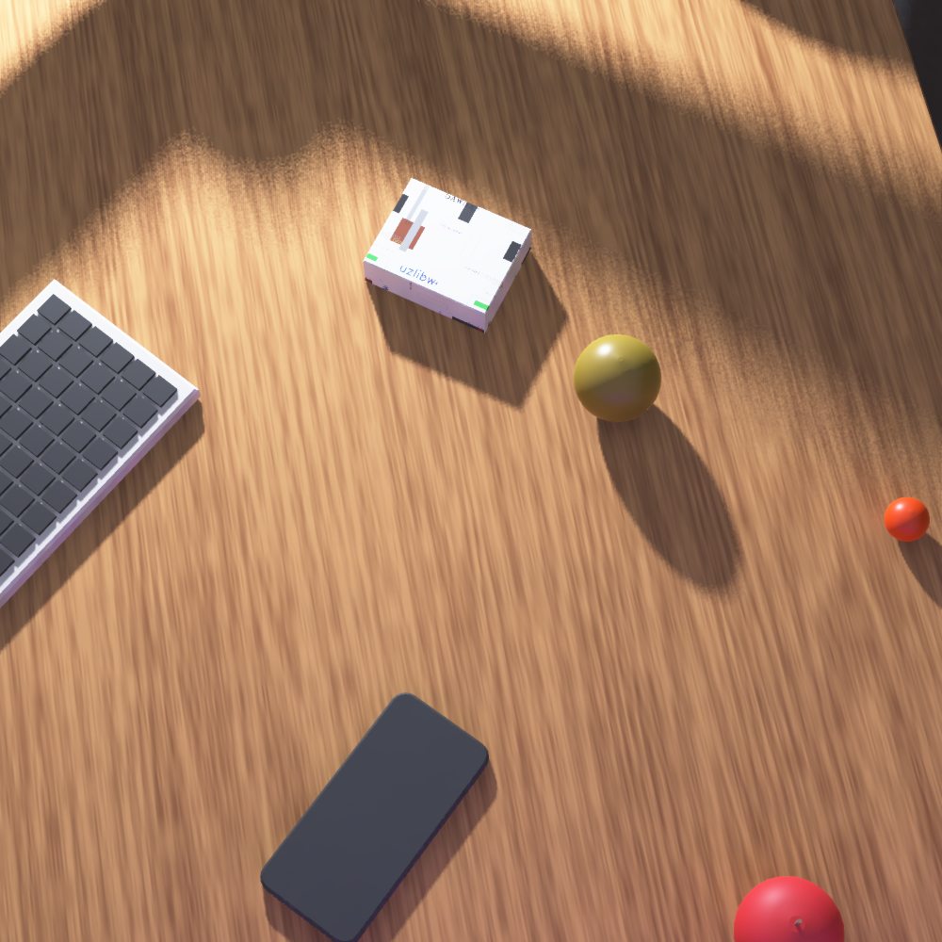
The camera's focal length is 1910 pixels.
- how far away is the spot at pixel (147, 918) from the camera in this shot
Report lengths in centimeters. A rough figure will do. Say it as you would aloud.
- One hundred thirteen centimetres.
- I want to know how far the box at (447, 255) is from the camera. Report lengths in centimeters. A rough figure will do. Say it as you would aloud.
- One hundred twenty-seven centimetres.
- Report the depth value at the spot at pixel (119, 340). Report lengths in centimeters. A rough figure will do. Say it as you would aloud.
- One hundred twenty-six centimetres.
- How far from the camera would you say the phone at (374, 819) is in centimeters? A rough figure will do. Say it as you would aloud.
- One hundred fourteen centimetres.
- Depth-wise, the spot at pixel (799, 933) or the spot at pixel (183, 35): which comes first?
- The spot at pixel (799, 933).
